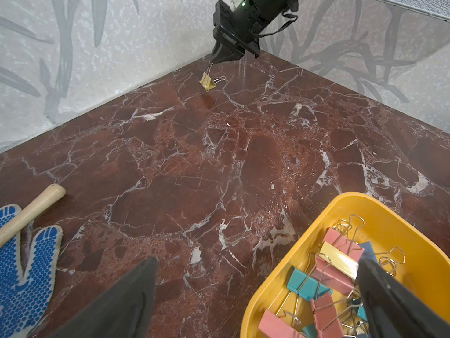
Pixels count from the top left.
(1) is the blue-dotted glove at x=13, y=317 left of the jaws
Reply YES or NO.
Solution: YES
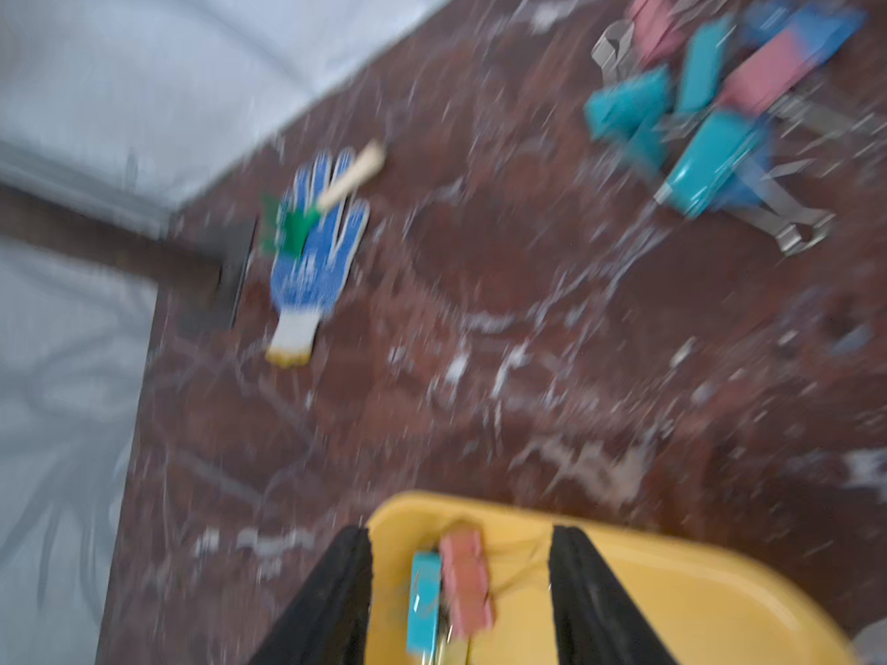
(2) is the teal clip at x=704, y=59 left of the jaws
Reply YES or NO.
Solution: NO
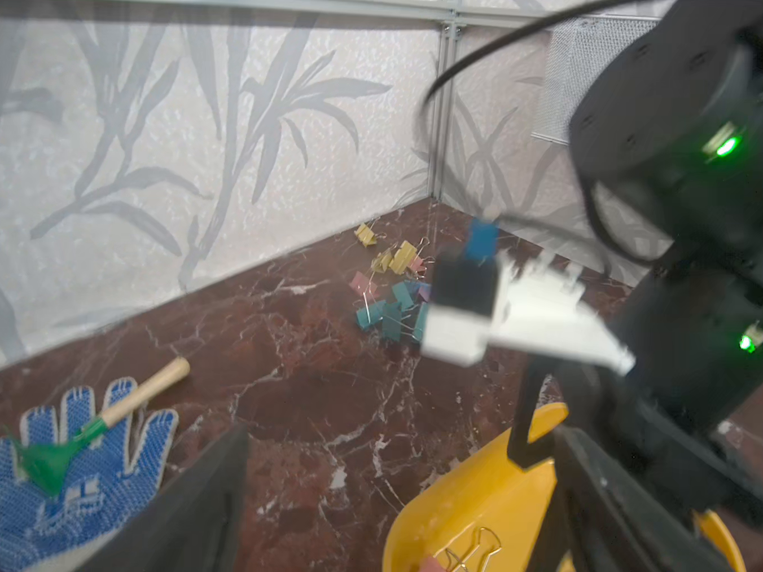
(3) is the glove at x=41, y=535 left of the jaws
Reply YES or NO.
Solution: YES
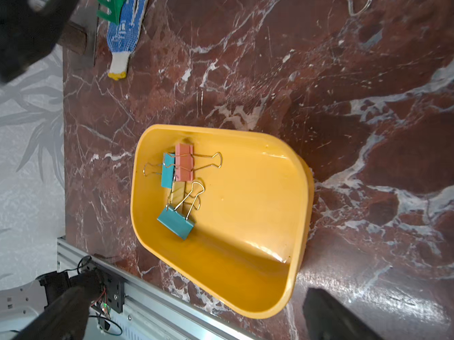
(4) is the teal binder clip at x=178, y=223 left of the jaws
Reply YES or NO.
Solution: YES
